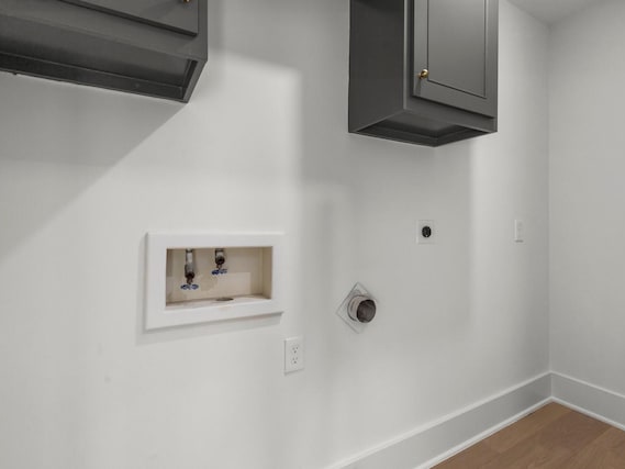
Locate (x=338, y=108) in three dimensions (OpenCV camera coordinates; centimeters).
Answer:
(10, -47, 125)

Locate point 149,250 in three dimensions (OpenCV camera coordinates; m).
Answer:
(-0.43, 0.04, 0.91)

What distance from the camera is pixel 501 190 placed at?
1.77 metres

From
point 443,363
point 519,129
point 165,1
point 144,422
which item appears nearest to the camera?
point 165,1

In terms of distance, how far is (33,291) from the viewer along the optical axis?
819 millimetres

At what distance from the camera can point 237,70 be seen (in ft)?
3.46

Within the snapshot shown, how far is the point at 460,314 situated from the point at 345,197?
0.85m

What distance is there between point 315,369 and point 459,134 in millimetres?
1056

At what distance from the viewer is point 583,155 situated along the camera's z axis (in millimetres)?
1868

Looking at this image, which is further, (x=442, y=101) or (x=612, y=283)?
(x=612, y=283)

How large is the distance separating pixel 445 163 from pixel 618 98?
109 cm

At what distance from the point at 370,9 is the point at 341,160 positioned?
20.6 inches

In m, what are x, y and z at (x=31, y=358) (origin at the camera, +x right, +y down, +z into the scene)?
(-0.66, 0.29, 0.82)

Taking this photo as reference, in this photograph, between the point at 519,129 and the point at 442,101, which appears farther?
the point at 519,129

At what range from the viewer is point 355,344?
1.28m

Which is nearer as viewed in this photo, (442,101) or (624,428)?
(442,101)

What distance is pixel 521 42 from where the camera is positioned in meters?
1.88

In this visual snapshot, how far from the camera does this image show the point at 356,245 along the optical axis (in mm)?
1287

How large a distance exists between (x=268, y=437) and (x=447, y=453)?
916 millimetres

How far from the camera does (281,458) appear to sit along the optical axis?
1127mm

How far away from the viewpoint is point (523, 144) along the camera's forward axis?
1889 millimetres

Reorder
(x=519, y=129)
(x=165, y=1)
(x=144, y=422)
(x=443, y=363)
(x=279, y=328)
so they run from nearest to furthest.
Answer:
(x=165, y=1) < (x=144, y=422) < (x=279, y=328) < (x=443, y=363) < (x=519, y=129)

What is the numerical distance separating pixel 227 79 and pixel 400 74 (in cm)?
53
